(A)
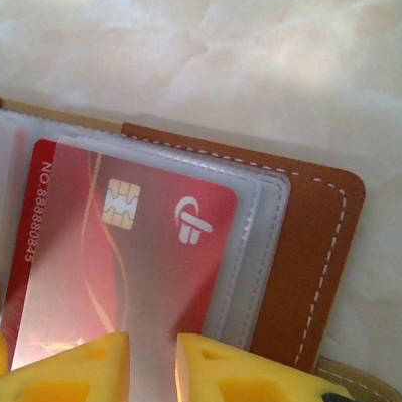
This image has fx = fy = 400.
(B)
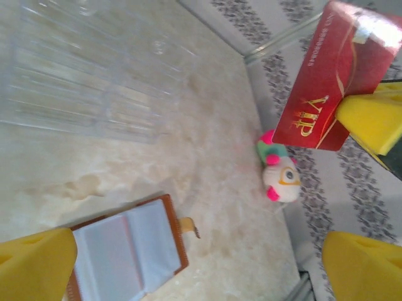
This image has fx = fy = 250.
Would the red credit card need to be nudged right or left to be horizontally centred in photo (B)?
left

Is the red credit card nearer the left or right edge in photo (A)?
left

